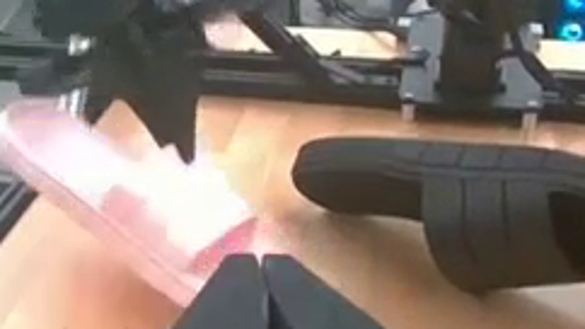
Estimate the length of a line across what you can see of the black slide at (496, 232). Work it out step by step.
Physical span ≈ 9.1 cm
Endpoints: (493, 288), (501, 145)
Span in pixels = √((501 - 493)² + (288 - 145)²) = 143 px
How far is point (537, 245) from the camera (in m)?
0.457
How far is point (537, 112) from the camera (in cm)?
71.2
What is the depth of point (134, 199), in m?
0.548
